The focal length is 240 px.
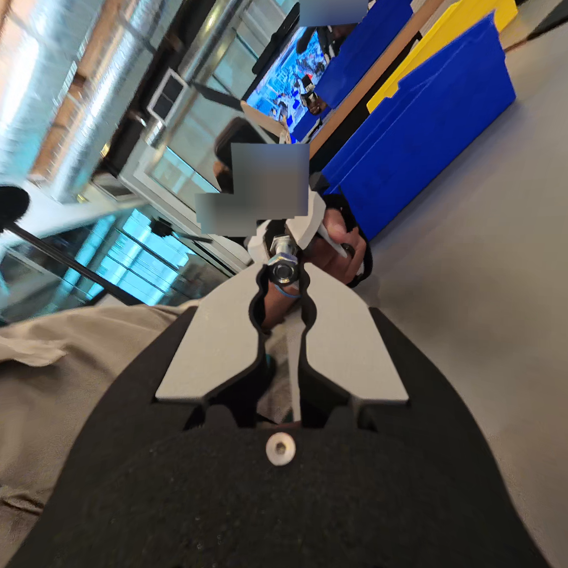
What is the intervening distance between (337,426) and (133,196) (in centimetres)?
542.4

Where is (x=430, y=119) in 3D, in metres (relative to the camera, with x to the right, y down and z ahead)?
(0.187, -0.211, 0.305)

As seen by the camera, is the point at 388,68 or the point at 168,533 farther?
the point at 388,68

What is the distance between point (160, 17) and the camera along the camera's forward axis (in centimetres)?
241.0

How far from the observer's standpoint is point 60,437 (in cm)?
23.1

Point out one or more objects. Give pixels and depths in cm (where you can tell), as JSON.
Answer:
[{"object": "yellow bin", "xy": [428, 52]}, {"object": "silver nut", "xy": [281, 272], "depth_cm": 12.8}]

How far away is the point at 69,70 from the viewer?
6.927 ft

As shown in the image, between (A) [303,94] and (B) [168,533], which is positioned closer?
(B) [168,533]

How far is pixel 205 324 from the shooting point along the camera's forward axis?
0.086 m

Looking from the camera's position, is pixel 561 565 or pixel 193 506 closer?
pixel 193 506

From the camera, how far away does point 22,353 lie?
0.255 metres

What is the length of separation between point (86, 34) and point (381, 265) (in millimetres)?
3254

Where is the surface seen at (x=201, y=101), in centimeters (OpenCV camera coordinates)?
(-148.6, -327.2, 426.9)

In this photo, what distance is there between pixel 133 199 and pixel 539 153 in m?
5.228

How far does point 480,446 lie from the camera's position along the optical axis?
0.054 m

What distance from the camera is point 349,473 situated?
4.6cm

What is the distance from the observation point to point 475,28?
28.7 centimetres

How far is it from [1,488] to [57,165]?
3933 millimetres
